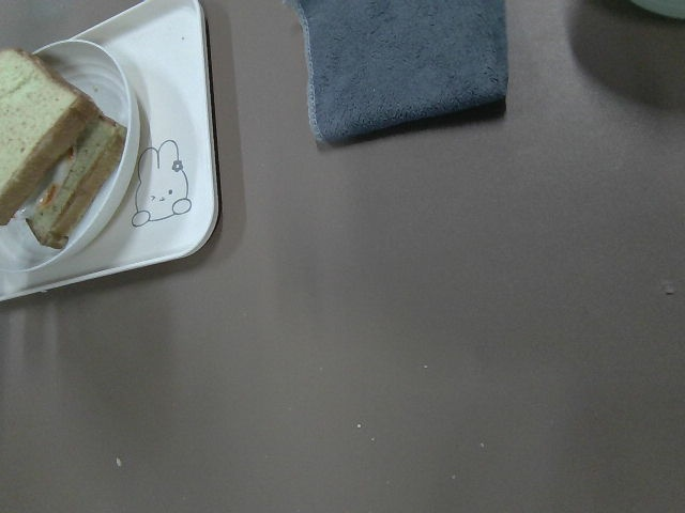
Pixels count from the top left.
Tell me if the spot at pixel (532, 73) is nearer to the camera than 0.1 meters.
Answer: no
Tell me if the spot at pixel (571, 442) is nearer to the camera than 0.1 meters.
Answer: no
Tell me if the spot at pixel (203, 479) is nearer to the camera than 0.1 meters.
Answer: no
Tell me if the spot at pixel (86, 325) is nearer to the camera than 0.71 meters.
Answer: yes
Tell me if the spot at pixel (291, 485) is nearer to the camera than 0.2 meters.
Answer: no
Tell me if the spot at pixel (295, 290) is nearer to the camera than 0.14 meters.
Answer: no
